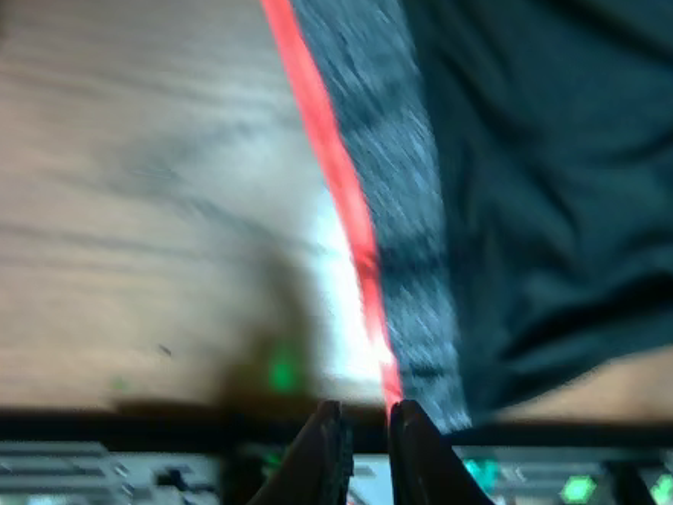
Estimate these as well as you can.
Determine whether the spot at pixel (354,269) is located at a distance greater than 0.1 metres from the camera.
Yes.
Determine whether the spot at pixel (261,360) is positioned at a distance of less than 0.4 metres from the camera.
Yes.
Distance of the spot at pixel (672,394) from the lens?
Approx. 0.317 metres.
